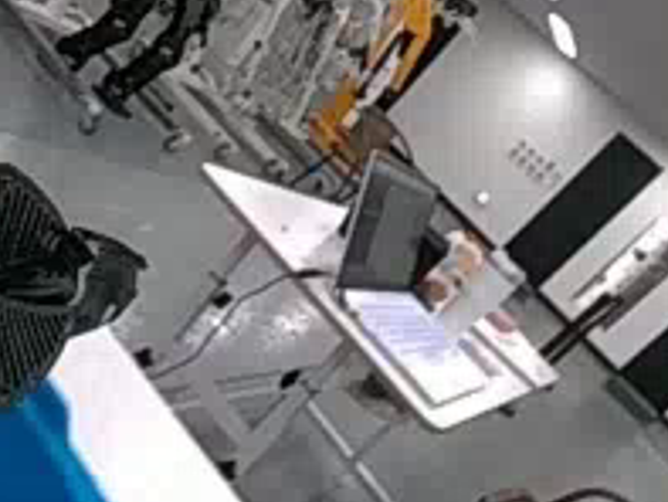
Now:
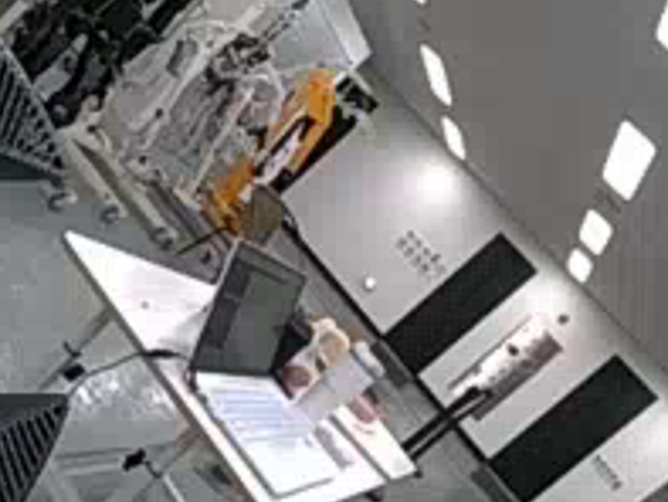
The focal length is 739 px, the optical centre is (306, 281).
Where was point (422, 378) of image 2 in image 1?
[543, 291]
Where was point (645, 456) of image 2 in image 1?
out of view
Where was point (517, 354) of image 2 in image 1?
[644, 259]
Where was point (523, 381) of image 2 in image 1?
[653, 286]
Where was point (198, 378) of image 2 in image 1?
[346, 294]
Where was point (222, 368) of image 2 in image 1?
[366, 284]
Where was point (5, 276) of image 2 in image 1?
[134, 219]
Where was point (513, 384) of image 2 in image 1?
[642, 291]
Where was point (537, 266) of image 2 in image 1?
[662, 164]
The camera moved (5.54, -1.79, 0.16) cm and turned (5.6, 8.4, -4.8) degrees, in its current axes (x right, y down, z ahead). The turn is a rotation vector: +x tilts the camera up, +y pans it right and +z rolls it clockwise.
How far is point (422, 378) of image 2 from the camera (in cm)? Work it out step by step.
Same point in image 1: (543, 291)
Lens distortion: small
With the camera's turn undone = (543, 291) rotated by (-5.6, -8.4, 4.8) degrees = (425, 377)
Disparity in x = 425 − 422 = 3 px, too small to triangulate
Depth ≈ 906.8 cm
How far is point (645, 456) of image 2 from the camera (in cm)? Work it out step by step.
Same point in image 1: out of view, so can't triangulate
Depth ≈ 912.3 cm
